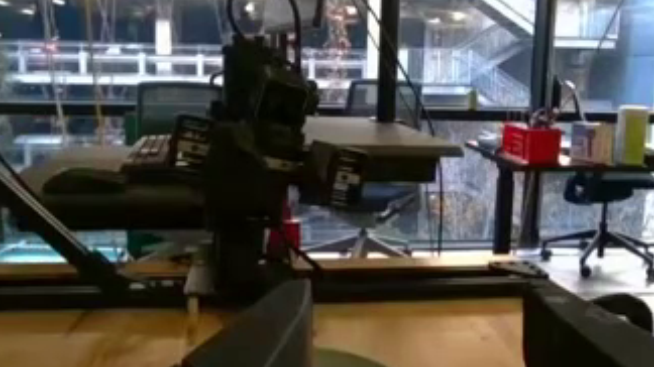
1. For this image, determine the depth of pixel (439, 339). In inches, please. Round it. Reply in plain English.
The distance from the camera to pixel (439, 339) is 26 inches.
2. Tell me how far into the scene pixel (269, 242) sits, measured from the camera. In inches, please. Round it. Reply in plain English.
Pixel (269, 242) sits 31 inches from the camera.
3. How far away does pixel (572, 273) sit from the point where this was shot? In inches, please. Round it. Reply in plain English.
In camera coordinates, pixel (572, 273) has a depth of 128 inches.
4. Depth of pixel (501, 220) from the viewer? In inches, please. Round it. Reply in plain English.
The camera is separated from pixel (501, 220) by 101 inches.
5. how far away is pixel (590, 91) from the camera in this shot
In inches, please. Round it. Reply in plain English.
Looking through the camera, pixel (590, 91) is about 127 inches away.
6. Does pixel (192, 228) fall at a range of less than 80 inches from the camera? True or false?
True.
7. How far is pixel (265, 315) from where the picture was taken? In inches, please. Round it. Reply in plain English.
The distance between the camera and pixel (265, 315) comes out to 4 inches.
